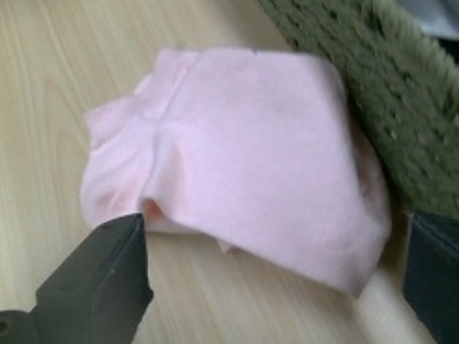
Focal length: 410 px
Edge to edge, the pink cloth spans 0.079 metres.
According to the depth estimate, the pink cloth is 0.161 metres from the camera.
